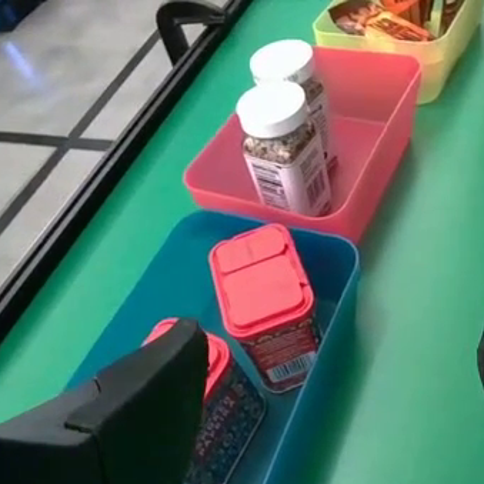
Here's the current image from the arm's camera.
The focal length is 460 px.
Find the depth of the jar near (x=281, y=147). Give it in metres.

I'd estimate 0.309 m.

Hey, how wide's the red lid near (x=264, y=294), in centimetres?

About 5.0 cm across.

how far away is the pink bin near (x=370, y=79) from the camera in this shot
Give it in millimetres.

I'd say 428 mm.

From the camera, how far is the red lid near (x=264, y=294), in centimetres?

I'd say 25.2 cm.

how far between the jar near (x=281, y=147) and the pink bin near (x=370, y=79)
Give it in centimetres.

About 17.0 cm, straight-line.

